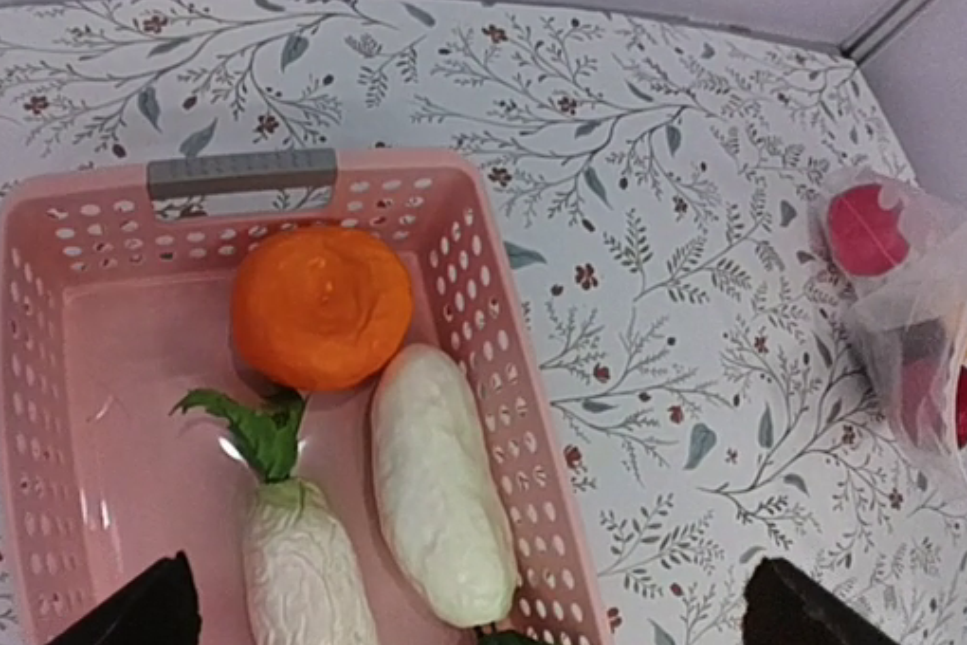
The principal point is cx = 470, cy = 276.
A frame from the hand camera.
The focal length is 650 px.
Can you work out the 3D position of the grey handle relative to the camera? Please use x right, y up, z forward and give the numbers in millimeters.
-90, 42, 248
